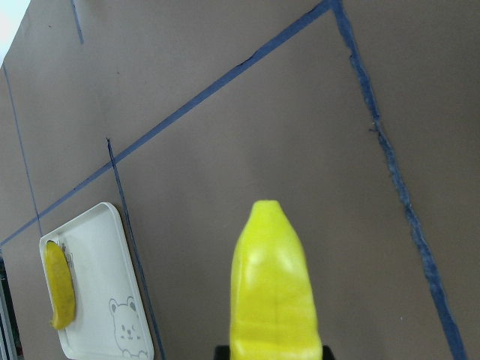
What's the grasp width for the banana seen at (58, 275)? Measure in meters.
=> 0.046 m
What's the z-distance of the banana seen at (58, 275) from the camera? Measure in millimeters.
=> 694 mm
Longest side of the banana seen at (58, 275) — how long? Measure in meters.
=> 0.170 m
